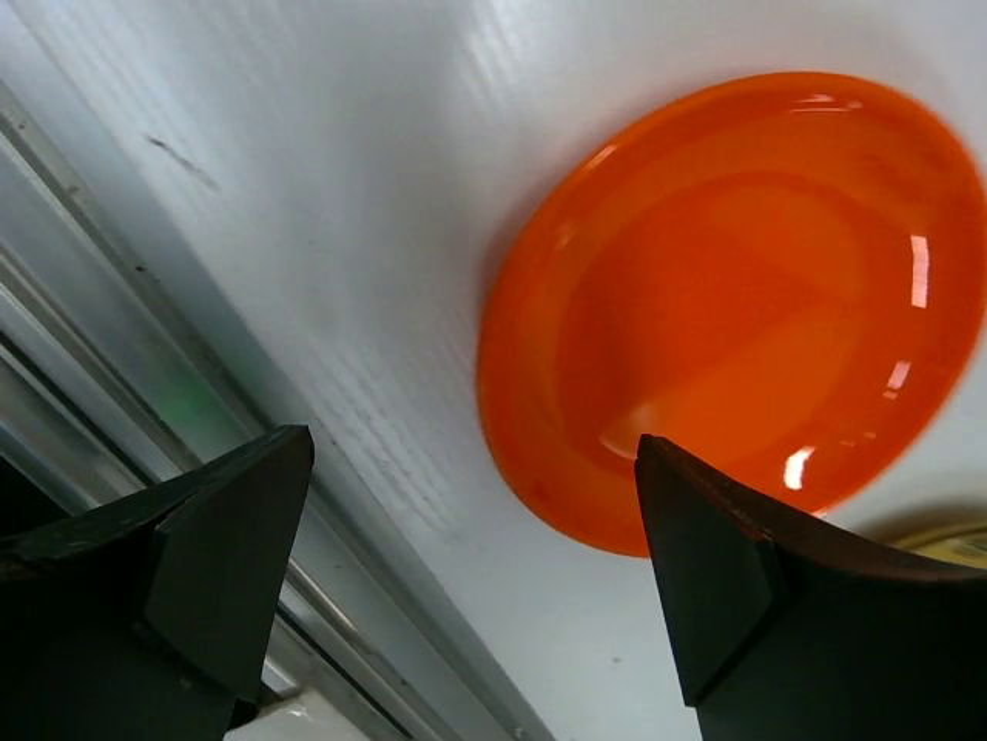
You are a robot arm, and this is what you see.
Guess how far the orange plate near (748, 286) is from the lens.
[A] 5 cm
[B] 17 cm
[C] 9 cm
[D] 32 cm
B
The orange plate near (748, 286) is on the left or the right of the end effector?
[A] right
[B] left
A
